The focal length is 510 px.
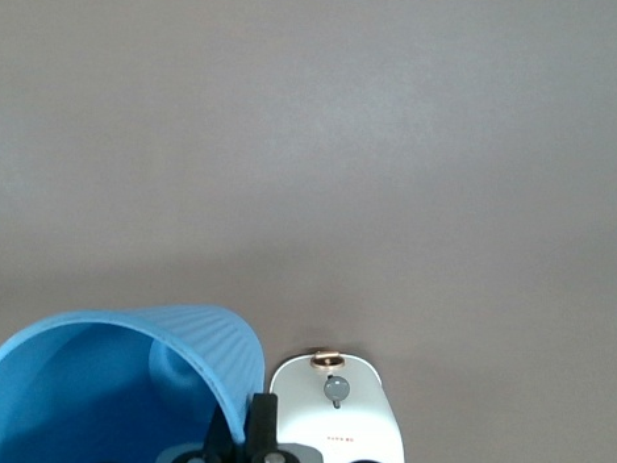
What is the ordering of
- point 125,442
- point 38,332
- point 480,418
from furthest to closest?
point 480,418 > point 125,442 > point 38,332

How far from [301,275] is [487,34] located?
0.350 metres

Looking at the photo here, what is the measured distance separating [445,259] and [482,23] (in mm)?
275

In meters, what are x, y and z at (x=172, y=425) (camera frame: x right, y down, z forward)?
(-0.059, 0.085, 0.218)

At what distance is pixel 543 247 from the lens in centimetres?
62.2

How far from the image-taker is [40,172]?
1.940 ft

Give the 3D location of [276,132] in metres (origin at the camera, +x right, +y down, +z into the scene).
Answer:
(-0.038, -0.116, 0.596)

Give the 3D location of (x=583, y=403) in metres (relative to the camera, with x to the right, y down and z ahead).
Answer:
(0.342, 0.215, 0.648)

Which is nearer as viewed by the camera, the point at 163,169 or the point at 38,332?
the point at 38,332

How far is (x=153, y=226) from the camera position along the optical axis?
0.604 metres

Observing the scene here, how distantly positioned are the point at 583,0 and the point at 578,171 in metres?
0.192

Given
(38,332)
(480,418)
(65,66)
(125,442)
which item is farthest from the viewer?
(480,418)

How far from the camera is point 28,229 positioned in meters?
0.599

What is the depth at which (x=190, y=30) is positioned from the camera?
1.896ft

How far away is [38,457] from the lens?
0.157m

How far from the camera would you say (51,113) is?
583 mm

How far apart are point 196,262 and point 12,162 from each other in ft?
0.823

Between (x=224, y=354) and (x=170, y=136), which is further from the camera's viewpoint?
(x=170, y=136)

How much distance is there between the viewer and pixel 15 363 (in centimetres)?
14.9

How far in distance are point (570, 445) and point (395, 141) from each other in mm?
443

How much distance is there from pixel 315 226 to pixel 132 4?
1.090 feet

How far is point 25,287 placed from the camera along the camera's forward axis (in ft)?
1.993

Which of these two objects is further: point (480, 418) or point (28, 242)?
point (480, 418)
